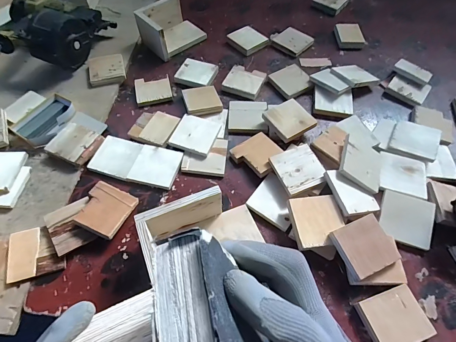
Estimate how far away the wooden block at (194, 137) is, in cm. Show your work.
Endpoints: (175, 128), (214, 142)
Real span ≈ 9.0 cm
Apparent span = √((214 - 175)² + (142 - 128)²) = 41 px
Focal length ≈ 290 px
Depth = focal length × real span / apparent span = 290 × 9.0 / 41 = 63.7 cm
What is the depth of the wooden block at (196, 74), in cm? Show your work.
Endpoints: (178, 69), (214, 78)
Real span ≈ 9.7 cm
Apparent span = √((214 - 178)² + (78 - 69)²) = 37 px
Depth = focal length × real span / apparent span = 290 × 9.7 / 37 = 76.0 cm
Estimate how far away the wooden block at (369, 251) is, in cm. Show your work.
Endpoints: (351, 221), (379, 271)
Real span ≈ 9.7 cm
Apparent span = √((379 - 351)² + (271 - 221)²) = 57 px
Depth = focal length × real span / apparent span = 290 × 9.7 / 57 = 49.4 cm
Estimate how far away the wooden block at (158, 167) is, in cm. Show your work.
Endpoints: (134, 161), (177, 172)
Real span ≈ 9.2 cm
Apparent span = √((177 - 134)² + (172 - 161)²) = 44 px
Depth = focal length × real span / apparent span = 290 × 9.2 / 44 = 60.6 cm
